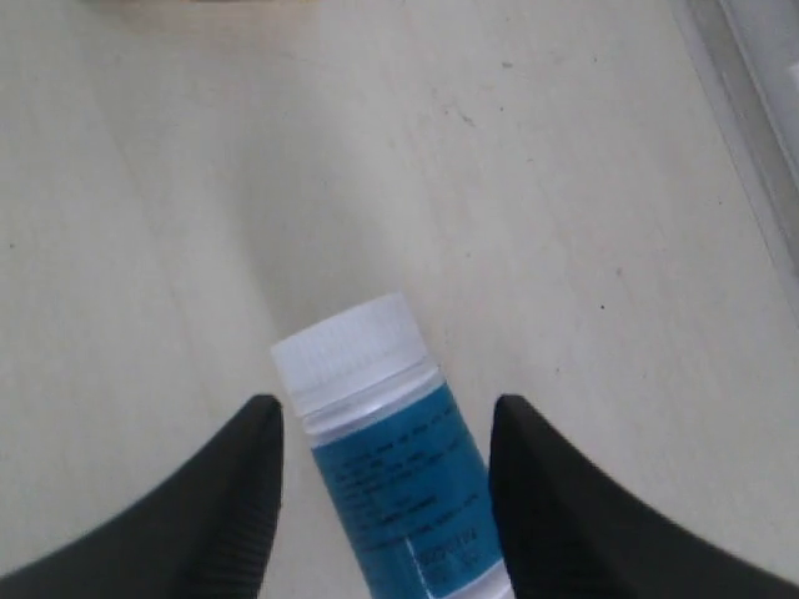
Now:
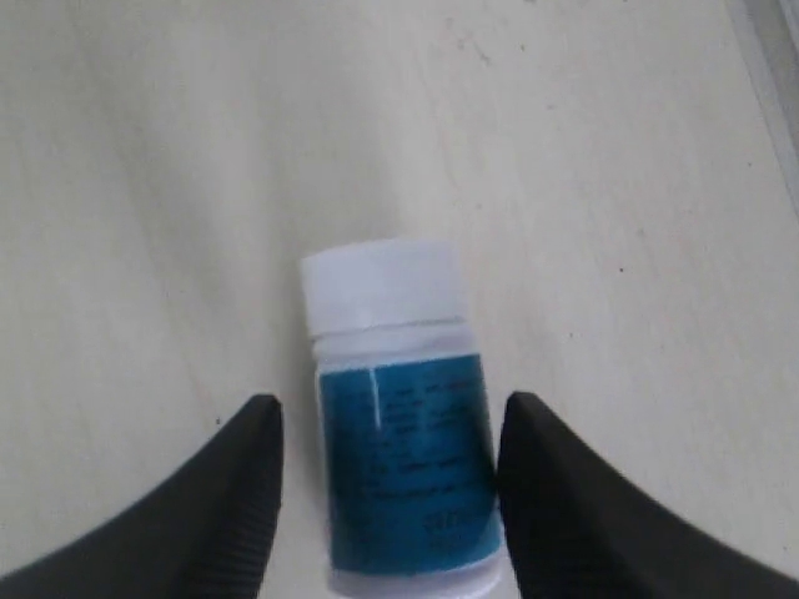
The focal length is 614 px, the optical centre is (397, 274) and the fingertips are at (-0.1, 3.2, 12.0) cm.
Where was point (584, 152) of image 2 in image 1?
[563, 200]
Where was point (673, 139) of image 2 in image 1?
[646, 183]
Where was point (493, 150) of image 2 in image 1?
[479, 203]
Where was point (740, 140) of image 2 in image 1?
[710, 181]
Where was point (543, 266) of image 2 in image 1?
[529, 307]
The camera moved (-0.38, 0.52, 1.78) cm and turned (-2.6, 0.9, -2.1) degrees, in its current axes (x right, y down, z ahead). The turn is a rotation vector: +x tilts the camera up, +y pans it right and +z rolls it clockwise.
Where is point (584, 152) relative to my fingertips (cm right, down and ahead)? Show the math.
Match in image 1: (563, 200)
Lens distortion: small
With the camera's turn undone = (563, 200) rotated by (2.6, -0.9, 2.1) degrees = (557, 178)
Parallax in x = 557 - 584 = -27 px
Pixels from centre = 557 - 397 = 160 px
Depth = (focal length × move right - pixels from centre × move ahead) / parallax = (614 × (-0.38) - 160 × 1.78) / (-27) = (-233.32 - 284.8) / (-27) = -518.12 / (-27) = 19.2 cm
Right of the camera = (x - centre x) × depth / focal length = (584 - 397) × 19.2 / 614 = 5.8 cm
Down from the camera = (y - centre y) × depth / focal length = (152 - 274) × 19.2 / 614 = -3.8 cm
Offset = (right, down, depth) - fingertips = (5.8, -3.8, 19.2) - (-0.1, 3.2, 12.0) = (5.9, -7.0, 7.2) cm
Between the fingers? no
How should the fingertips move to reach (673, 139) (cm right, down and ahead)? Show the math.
Match in image 1: (646, 183)
Lens distortion: small
With the camera's turn undone = (646, 183) rotated by (2.6, -0.9, 2.1) degrees = (640, 164)
Parallax in x = 640 - 673 = -33 px
Pixels from centre = 640 - 397 = 243 px
Depth = (focal length × move right - pixels from centre × move ahead) / parallax = (614 × (-0.38) - 243 × 1.78) / (-33) = (-233.32 - 432.54) / (-33) = -665.86 / (-33) = 20.2 cm
Right of the camera = (x - centre x) × depth / focal length = (673 - 397) × 20.2 / 614 = 9.1 cm
Down from the camera = (y - centre y) × depth / focal length = (139 - 274) × 20.2 / 614 = -4.4 cm
Offset = (right, down, depth) - fingertips = (9.1, -4.4, 20.2) - (-0.1, 3.2, 12.0) = (9.2, -7.6, 8.2) cm
Between the fingers? no
